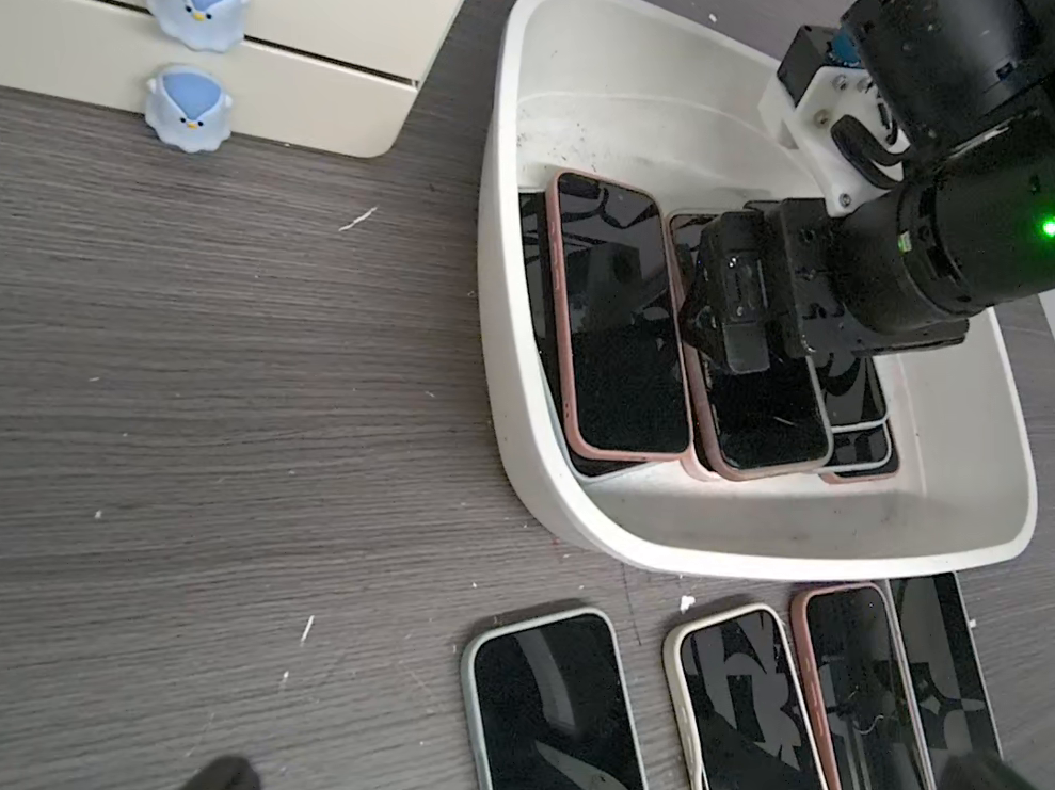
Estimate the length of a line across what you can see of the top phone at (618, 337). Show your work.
Real size ≈ 14.8 cm
Opposite edges: (605, 181), (629, 459)
Size in the image = √((629 - 605)² + (459 - 181)²) = 279 px
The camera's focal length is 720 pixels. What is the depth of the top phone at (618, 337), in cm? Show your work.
Distance = focal length × real size / size in the image = 720 × 14.8 / 279 = 38.2 cm
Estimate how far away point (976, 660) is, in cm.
46.1
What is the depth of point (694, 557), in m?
0.278
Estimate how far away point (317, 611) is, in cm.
27.4
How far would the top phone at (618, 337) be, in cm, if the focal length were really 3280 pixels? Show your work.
Distance = focal length × real size / size in the image = 3280 × 14.8 / 279 = 174.0 cm
